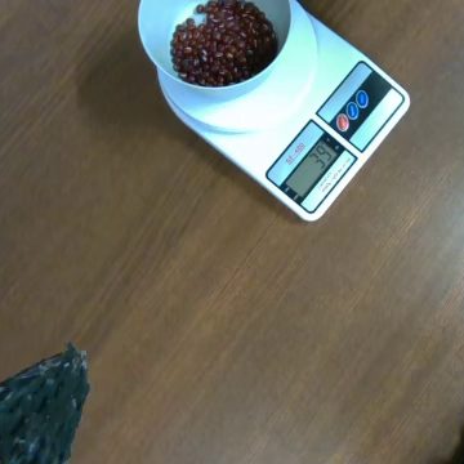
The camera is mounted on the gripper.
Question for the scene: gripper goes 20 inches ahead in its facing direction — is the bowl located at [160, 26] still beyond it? no
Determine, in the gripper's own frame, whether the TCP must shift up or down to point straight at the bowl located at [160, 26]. Go up.
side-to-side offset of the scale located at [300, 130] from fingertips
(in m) 0.011 meters to the right, more or less.
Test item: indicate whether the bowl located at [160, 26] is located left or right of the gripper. left
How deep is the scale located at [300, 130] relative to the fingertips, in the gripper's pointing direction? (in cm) Looks like 30.8 centimeters.
